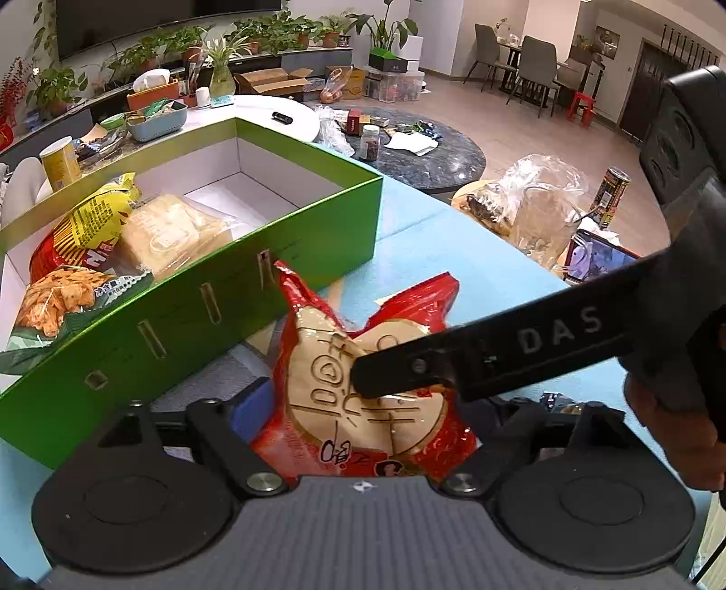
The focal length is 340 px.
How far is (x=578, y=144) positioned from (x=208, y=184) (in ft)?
11.491

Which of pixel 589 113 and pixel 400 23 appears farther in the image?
pixel 589 113

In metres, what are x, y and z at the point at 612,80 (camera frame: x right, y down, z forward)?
(3.935, -3.524, 3.347)

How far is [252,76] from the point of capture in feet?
5.720

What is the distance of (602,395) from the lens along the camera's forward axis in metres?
0.188

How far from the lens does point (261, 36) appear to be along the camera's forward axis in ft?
5.634

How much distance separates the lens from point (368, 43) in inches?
88.88

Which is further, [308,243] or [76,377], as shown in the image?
[308,243]

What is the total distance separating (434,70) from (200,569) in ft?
15.113

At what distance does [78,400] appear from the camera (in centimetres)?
11.8

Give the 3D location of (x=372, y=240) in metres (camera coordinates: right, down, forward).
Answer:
(0.007, -0.046, 0.242)

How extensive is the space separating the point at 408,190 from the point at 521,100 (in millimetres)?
4319

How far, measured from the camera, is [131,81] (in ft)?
4.508

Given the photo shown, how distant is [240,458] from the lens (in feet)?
0.215

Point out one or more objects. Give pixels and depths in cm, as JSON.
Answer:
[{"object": "red snack bag", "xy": [325, 401], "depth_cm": 12.7}, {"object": "green box", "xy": [182, 318], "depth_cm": 15.1}]

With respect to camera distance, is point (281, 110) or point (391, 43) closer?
point (281, 110)

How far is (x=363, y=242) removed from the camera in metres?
0.235

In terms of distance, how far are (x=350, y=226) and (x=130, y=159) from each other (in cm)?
22.0
